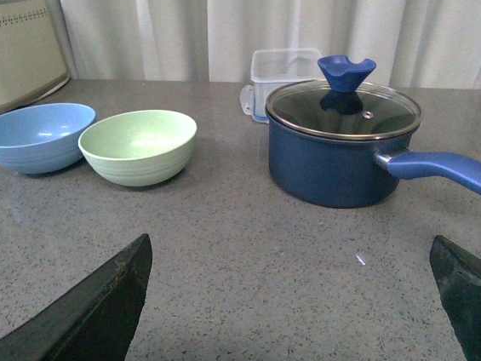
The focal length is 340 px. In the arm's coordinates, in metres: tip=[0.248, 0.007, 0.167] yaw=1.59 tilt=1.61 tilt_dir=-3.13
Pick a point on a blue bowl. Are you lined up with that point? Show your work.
Blue bowl: at (31, 151)
Spot straight below the gripper: below the image
Gap right in the image ≈ -0.258 m
Gap up in the image ≈ 0.258 m
Image right, in the arm's axes = (cos(yaw), sin(yaw)) = (cos(1.59), sin(1.59)) = (-0.019, 1.000)
Image up, in the arm's axes = (-sin(yaw), cos(yaw)) = (-1.000, -0.019)
Move = gap right * image right + gap up * image up = -0.258 * (-0.019, 1.000) + 0.258 * (-1.000, -0.019) = (-0.253, -0.263) m
Target = tip + move = (0.248, 0.007) + (-0.253, -0.263) = (-0.005, -0.256) m
Distance to move = sqrt((-0.253)^2 + (-0.263)^2) = 0.365 m
Lined up (within 0.02 m)? 0.365 >= 0.02, so no
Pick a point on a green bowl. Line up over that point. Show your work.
Green bowl: at (138, 148)
Spot straight below the gripper: below the image
Gap right in the image ≈ -0.169 m
Gap up in the image ≈ 0.331 m
Image right, in the arm's axes = (cos(yaw), sin(yaw)) = (cos(1.59), sin(1.59)) = (-0.019, 1.000)
Image up, in the arm's axes = (-sin(yaw), cos(yaw)) = (-1.000, -0.019)
Move = gap right * image right + gap up * image up = -0.169 * (-0.019, 1.000) + 0.331 * (-1.000, -0.019) = (-0.328, -0.175) m
Target = tip + move = (0.248, 0.007) + (-0.328, -0.175) = (-0.080, -0.168) m
Distance to move = sqrt((-0.328)^2 + (-0.175)^2) = 0.372 m
Lined up already (within 0.02 m)? 0.372 >= 0.02, so no
